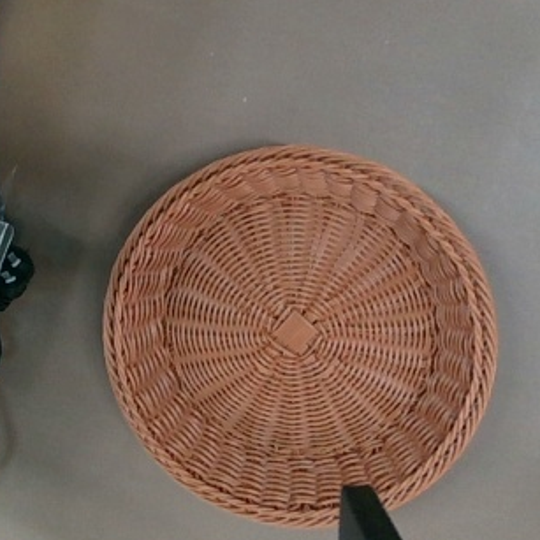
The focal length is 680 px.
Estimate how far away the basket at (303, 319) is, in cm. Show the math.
Real span ≈ 28.9 cm
Edge pixels: (162, 198), (439, 475)
Apparent span = √((439 − 162)² + (475 − 198)²) = 392 px
Depth = focal length × real span ÷ apparent span = 680 × 28.9 ÷ 392 = 50.1 cm
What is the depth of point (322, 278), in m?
0.531
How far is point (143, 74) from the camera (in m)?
0.546
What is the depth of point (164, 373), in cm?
56.5
